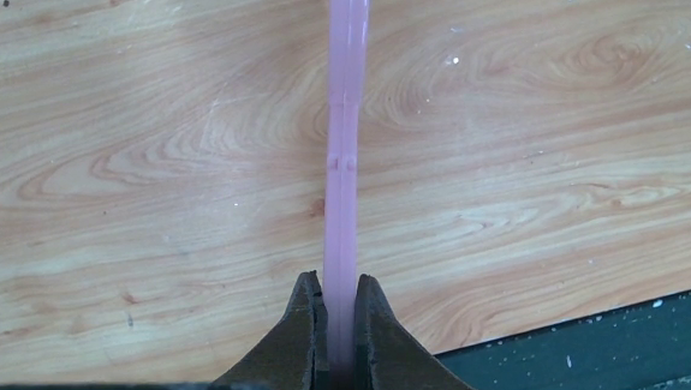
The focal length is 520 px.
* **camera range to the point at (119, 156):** 295 millimeters
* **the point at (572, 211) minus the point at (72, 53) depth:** 47 millimeters
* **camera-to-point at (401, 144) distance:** 308 millimeters
